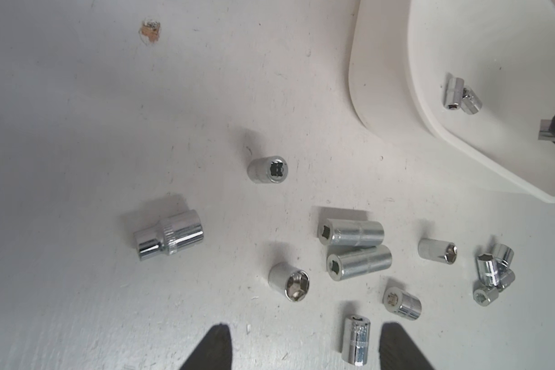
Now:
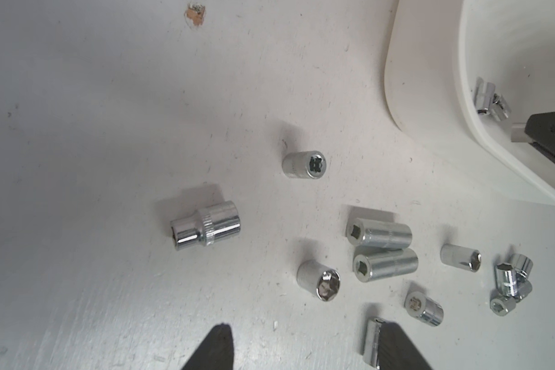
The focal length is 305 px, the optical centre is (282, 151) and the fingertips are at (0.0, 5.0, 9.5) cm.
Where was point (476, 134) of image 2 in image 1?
[433, 130]
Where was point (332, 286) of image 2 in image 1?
[302, 287]
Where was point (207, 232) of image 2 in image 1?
[168, 241]
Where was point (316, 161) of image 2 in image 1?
[278, 166]
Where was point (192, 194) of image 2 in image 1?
[156, 205]
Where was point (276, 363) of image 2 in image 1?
[252, 366]
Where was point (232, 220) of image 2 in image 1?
[194, 228]
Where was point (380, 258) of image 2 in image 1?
[353, 256]
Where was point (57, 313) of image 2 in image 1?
[22, 328]
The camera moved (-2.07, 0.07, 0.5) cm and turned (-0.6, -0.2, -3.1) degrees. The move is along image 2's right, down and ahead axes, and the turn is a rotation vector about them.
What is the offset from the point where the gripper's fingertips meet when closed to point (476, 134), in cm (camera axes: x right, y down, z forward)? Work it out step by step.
Same point in image 1: (433, 130)
Lens distortion: small
Without the rotation = (433, 130) rotated by (0.6, 0.2, 3.1) degrees = (435, 135)
Disparity in x = 435 - 476 = -41 px
Pixels from centre = 435 - 282 = 153 px
Depth = (focal length * move right - pixels from centre * move ahead) / disparity = (305 * (-2.07) - 153 * 0.5) / (-41) = (-631.35 - 76.5) / (-41) = -707.85 / (-41) = 17.3 cm
Right of the camera = (x - centre x) * depth / focal length = (476 - 282) * 17.3 / 305 = 11.0 cm
Down from the camera = (y - centre y) * depth / focal length = (134 - 151) * 17.3 / 305 = -1.0 cm
Offset = (right, down, depth) - fingertips = (11.0, -1.0, 17.3) - (0.0, 5.0, 9.5) = (11.0, -6.0, 7.8) cm
Between the fingers? no
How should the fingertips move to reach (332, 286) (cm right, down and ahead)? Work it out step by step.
Same point in image 1: (302, 287)
Lens distortion: small
Without the rotation = (302, 287) rotated by (0.6, 0.2, 3.1) degrees = (296, 284)
Disparity in x = 296 - 332 = -36 px
Pixels from centre = 296 - 282 = 14 px
Depth = (focal length * move right - pixels from centre * move ahead) / disparity = (305 * (-2.07) - 14 * 0.5) / (-36) = (-631.35 - 7) / (-36) = -638.35 / (-36) = 17.7 cm
Right of the camera ~ 2.9 cm
Down from the camera ~ 7.3 cm
Offset = (right, down, depth) - fingertips = (2.9, 7.3, 17.7) - (0.0, 5.0, 9.5) = (2.9, 2.3, 8.2) cm
Between the fingers? no
